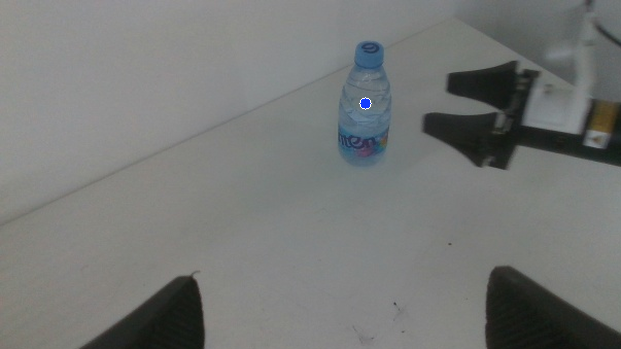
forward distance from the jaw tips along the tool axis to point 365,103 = 17.3 inches
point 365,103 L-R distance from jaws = 1.5 inches right
